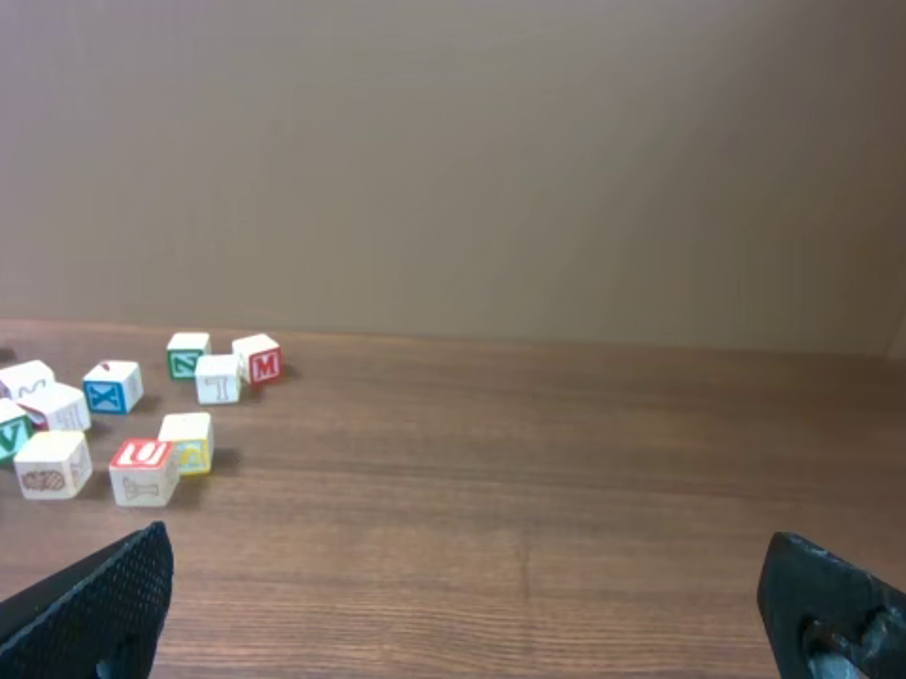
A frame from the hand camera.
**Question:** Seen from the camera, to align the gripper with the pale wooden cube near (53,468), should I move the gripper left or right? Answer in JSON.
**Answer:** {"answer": "left"}

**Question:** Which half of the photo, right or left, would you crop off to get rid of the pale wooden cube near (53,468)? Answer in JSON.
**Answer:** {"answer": "left"}

